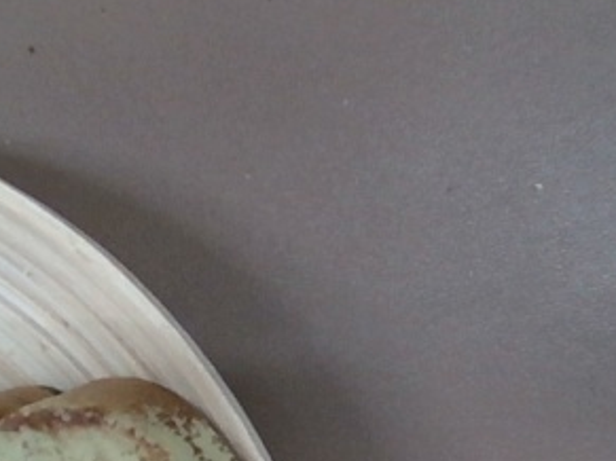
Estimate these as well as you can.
Q: Is point <37, 237> nearer to the camera than point <473, 45>, or the other way round?
A: Point <37, 237>
Q: What depth would a depth sensor at the camera report for point <193, 159>?
A: 0.213 m
Q: What's the depth to point <566, 419>?
A: 0.202 m
Q: Is the gap between the camera and point <553, 231> smaller than 0.4 m?
A: Yes
Q: Point <504, 318> is how far from the camera?
A: 0.205 m
Q: Can you tell how far point <244, 398> is from the camera?
A: 0.205 m
Q: how far away is point <566, 419> from point <244, 398>
A: 0.081 m
